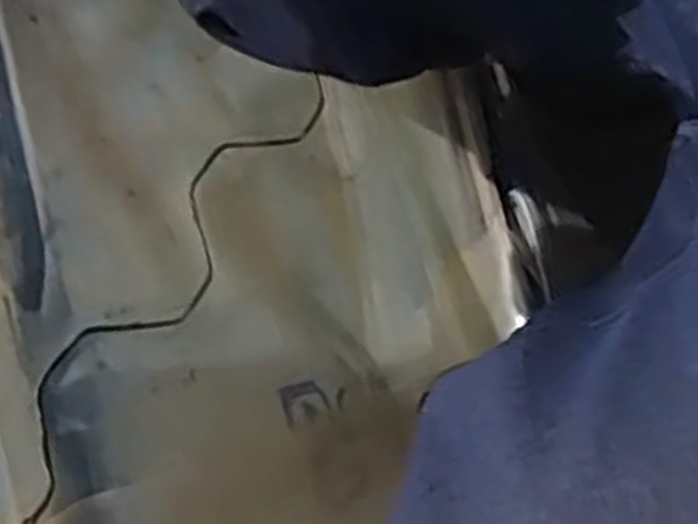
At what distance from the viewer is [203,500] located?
1.340 feet

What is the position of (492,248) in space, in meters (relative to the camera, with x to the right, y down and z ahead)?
(0.077, -0.007, 0.580)

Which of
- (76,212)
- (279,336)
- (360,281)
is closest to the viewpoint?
(76,212)

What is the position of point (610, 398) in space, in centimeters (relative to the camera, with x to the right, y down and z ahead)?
(8.8, 4.6, 36.6)

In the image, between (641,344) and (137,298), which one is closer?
(641,344)

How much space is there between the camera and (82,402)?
0.393 metres

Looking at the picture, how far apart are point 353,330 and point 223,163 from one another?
102 millimetres

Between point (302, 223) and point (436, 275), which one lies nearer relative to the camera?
point (302, 223)

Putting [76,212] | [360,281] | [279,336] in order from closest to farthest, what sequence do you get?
1. [76,212]
2. [279,336]
3. [360,281]

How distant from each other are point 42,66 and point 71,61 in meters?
0.017

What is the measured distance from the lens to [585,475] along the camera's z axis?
1.134 ft

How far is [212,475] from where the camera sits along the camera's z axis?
0.416 m

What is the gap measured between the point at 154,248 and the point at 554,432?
0.182 meters

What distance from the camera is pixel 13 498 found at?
0.359 m

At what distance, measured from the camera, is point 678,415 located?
0.349 meters

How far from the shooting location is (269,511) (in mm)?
427

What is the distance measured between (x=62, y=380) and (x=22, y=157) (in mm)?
95

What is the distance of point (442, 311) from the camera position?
0.546 metres

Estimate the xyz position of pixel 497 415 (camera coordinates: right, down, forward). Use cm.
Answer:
(5.2, 5.5, 38.0)

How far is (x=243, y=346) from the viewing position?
45.2cm

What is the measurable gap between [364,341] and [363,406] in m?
0.036

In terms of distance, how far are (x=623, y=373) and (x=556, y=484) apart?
5.0cm

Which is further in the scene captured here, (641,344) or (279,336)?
(279,336)
